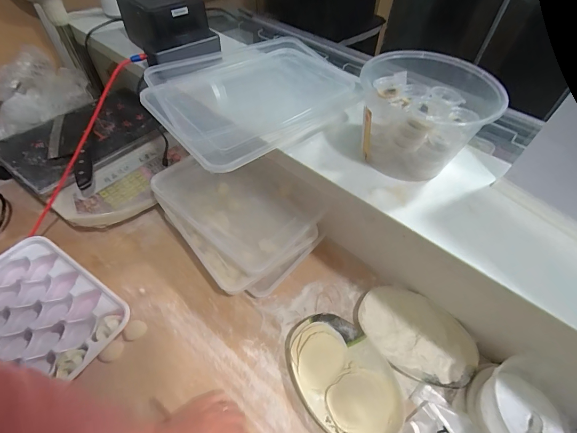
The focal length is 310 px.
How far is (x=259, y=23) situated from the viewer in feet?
4.335

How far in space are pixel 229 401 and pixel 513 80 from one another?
1.994 m

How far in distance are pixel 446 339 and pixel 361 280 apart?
0.171m

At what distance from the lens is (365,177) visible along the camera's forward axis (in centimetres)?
41.5

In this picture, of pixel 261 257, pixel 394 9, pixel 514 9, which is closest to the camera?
pixel 261 257

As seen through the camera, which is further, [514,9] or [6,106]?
[514,9]

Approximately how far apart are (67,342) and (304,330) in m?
0.397

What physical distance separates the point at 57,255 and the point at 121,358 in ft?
0.779

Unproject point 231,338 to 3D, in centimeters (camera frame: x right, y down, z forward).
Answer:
(-9.8, 20.8, 52.5)

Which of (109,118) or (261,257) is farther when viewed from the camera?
(109,118)

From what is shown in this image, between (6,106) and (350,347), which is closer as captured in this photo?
(350,347)

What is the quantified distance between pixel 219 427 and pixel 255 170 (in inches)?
17.65

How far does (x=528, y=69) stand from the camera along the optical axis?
5.151 feet

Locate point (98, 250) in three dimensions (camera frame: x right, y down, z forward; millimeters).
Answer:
(-378, 67, 612)

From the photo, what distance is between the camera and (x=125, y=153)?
0.645 m

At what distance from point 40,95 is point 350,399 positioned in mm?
885

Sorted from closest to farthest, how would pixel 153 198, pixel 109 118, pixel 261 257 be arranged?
pixel 261 257, pixel 153 198, pixel 109 118

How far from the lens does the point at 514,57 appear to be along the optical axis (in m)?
1.552

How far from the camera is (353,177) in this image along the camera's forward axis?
1.376ft

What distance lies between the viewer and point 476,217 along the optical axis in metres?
0.386

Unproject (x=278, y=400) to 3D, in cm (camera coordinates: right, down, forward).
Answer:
(-1.5, 28.2, 47.1)

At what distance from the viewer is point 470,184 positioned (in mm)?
410

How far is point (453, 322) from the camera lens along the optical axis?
21.08 inches
